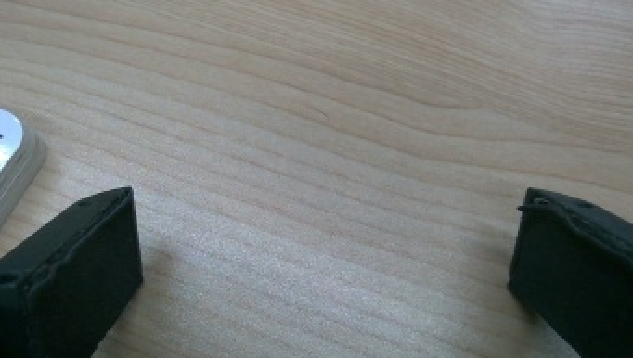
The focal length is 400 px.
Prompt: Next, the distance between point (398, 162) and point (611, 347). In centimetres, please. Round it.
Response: Roughly 6cm.

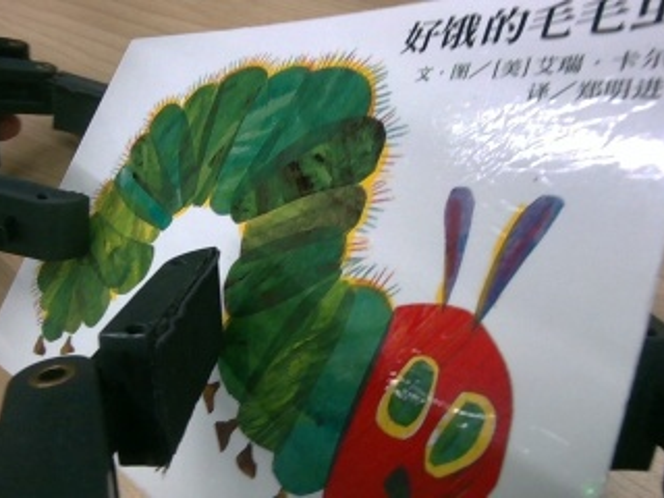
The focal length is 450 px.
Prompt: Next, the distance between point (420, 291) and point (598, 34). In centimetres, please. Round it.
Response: Roughly 6cm.

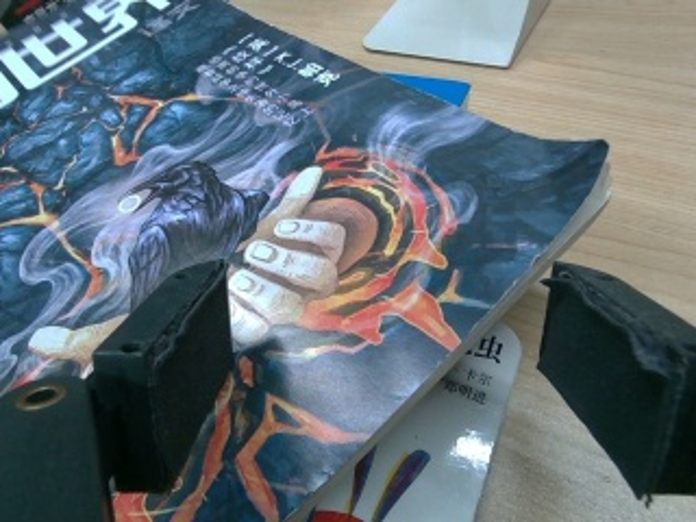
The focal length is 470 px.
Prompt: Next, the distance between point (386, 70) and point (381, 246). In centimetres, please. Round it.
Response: Roughly 17cm.

